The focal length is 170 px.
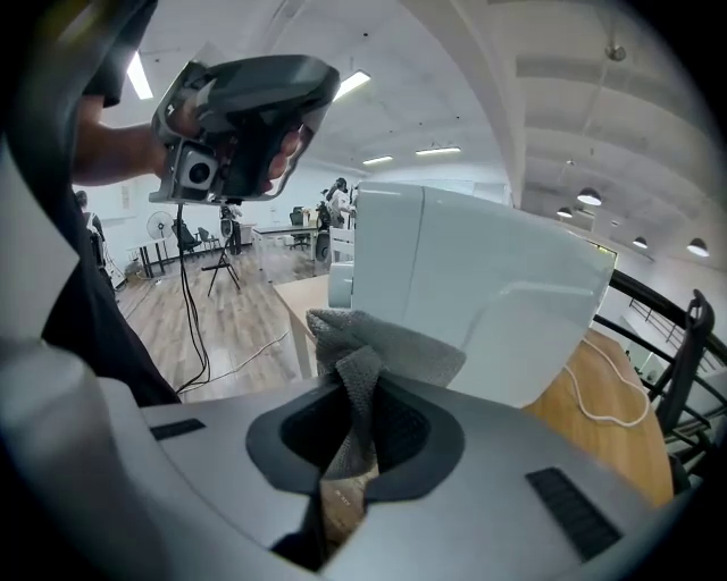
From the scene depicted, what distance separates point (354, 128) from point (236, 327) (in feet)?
17.608

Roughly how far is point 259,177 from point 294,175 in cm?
586.0

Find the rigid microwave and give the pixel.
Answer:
(483, 294)

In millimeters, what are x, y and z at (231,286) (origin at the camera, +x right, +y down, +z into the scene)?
(-1958, -28, 2185)

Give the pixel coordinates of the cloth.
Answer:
(361, 376)

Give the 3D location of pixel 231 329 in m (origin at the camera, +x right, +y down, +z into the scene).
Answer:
(-1.262, 0.396, 1.384)

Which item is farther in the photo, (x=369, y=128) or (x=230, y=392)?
(x=369, y=128)

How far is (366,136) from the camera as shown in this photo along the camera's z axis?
13.406 feet

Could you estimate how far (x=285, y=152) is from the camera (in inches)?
3.91

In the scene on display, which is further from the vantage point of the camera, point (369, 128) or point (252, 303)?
point (369, 128)

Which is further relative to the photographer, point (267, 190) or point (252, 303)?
point (252, 303)

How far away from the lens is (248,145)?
0.090 metres

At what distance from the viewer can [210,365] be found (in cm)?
99.0

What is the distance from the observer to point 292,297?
49.5cm

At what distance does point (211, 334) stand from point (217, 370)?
490mm

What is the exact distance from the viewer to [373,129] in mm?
3745

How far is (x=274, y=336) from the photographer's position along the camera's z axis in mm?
1413

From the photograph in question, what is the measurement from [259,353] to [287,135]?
1.514 meters

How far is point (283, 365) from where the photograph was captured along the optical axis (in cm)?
115.6
